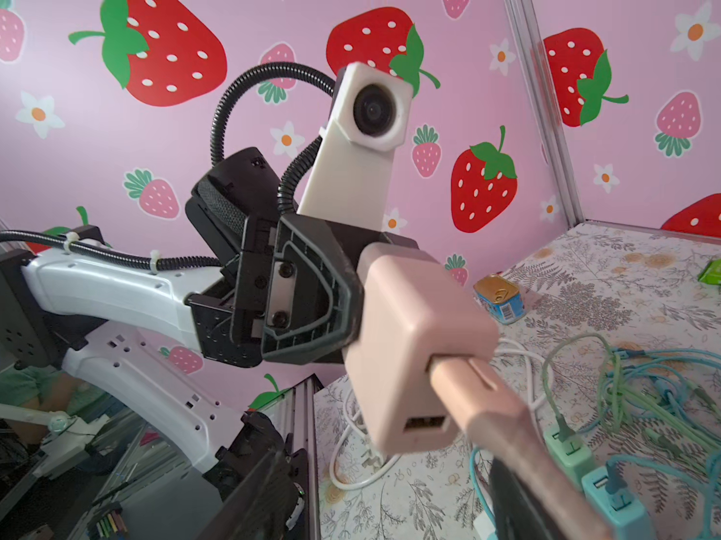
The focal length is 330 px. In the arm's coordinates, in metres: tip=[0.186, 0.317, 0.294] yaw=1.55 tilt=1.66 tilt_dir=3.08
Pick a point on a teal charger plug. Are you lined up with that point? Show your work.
Teal charger plug: at (610, 496)
Where the gripper would land if it went straight down: (385, 470)
Gap right in the image ≈ 0.090 m
Gap up in the image ≈ 0.098 m (measured parallel to the ground, though from here the point appears below the landing spot)
Image right, in the arm's axes = (cos(yaw), sin(yaw)) = (cos(1.55), sin(1.55)) = (0.021, 1.000)
Image up, in the arm's axes = (-sin(yaw), cos(yaw)) = (-1.000, 0.021)
Move = gap right × image right + gap up × image up = 0.090 × (0.021, 1.000) + 0.098 × (-1.000, 0.021) = (-0.096, 0.092) m
Goal = tip + move = (0.186, 0.317) + (-0.096, 0.092) = (0.090, 0.409) m
Length of the move = √((-0.096)² + 0.092²) = 0.133 m
Lined up (within 0.02 m)? 0.133 ≥ 0.02, so no
